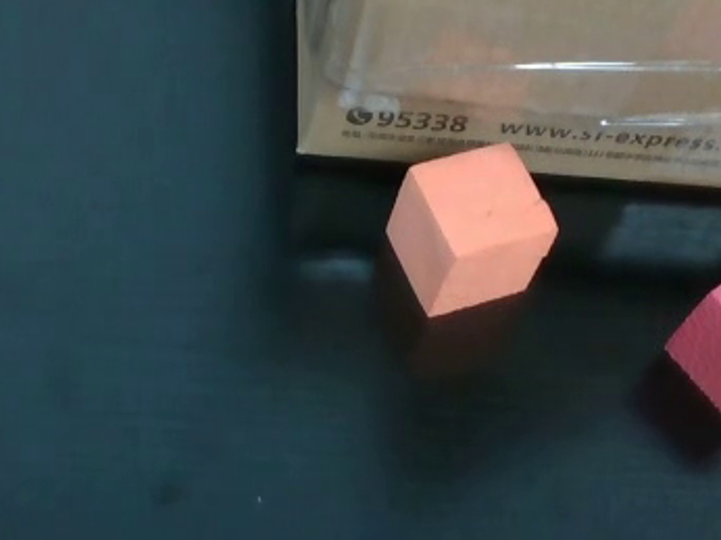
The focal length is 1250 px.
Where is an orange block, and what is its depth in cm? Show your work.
Pixel: (469, 232)
Edge pixels: (396, 252), (544, 203)
Apparent span = sqrt((544 - 396)^2 + (252 - 203)^2) = 156 px
True span: about 4.9 cm
Distance from the camera = focal length * true span / apparent span = 1250 * 4.9 / 156 = 39.3 cm
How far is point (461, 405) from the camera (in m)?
0.386
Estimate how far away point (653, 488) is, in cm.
38.1
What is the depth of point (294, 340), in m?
0.390
